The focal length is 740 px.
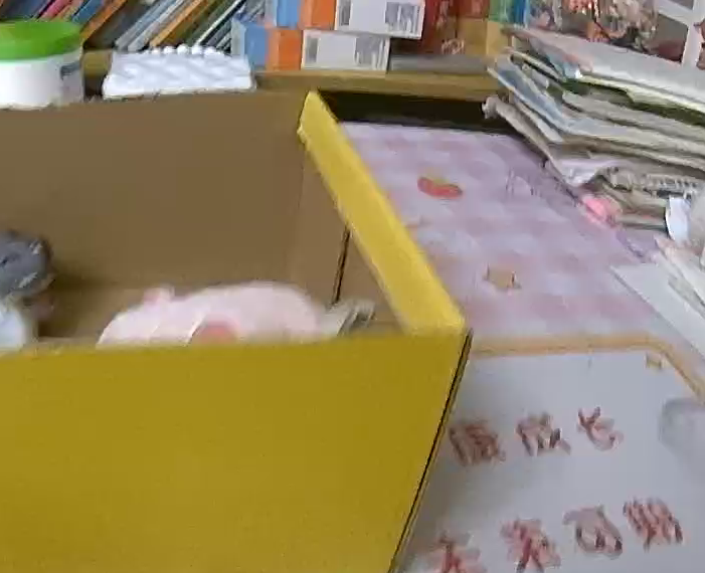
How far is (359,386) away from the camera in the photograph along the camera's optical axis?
204 mm

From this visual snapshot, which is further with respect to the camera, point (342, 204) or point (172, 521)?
point (342, 204)

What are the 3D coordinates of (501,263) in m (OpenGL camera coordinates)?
(0.101, 0.017, -0.506)

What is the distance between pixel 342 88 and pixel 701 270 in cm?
36.4

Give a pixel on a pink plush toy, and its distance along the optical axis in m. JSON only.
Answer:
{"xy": [219, 313], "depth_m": 0.268}

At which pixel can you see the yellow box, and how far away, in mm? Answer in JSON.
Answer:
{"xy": [48, 453], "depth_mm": 191}

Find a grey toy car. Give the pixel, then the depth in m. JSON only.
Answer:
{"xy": [3, 262], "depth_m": 0.330}

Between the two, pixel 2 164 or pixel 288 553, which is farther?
pixel 2 164

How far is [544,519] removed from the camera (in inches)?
12.30

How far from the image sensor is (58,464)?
0.195m

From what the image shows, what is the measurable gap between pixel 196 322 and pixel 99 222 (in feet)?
0.456

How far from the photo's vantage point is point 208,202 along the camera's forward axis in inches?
15.45

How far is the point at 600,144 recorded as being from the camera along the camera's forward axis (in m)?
0.575

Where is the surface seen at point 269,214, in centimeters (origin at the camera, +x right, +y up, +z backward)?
(-4.4, 3.9, -40.5)

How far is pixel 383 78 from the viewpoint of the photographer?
71.8 centimetres

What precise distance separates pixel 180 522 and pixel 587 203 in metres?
0.492

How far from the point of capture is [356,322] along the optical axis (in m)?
0.281

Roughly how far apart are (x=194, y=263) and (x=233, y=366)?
22.9cm

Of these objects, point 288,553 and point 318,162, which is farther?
point 318,162

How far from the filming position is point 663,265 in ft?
1.811
